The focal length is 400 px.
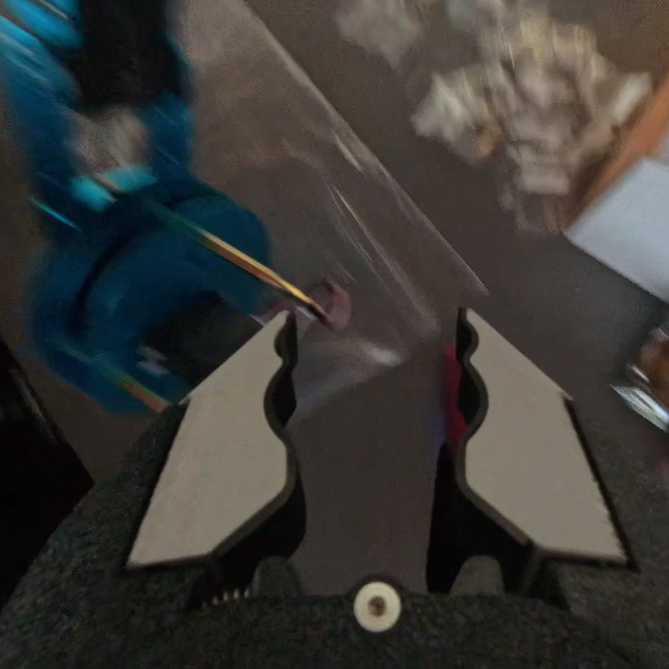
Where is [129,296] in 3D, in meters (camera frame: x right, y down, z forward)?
(-0.078, -0.014, 0.170)

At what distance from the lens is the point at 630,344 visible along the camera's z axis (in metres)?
0.24

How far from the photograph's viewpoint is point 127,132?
17.9cm

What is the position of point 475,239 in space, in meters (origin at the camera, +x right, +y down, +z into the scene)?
(0.103, -0.066, 0.272)

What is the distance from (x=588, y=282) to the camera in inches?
10.08

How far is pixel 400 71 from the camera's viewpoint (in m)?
0.31

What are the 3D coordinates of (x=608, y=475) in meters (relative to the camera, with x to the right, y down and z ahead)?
(0.051, 0.026, 0.066)

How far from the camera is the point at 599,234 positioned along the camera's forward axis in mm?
241

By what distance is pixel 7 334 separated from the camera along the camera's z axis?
0.30m

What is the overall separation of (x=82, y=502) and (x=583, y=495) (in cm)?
8.8

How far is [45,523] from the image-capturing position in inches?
11.01

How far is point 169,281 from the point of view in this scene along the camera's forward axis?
181 millimetres

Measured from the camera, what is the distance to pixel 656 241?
0.21m

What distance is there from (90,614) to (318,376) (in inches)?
8.22

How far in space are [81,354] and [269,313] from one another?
0.346 ft
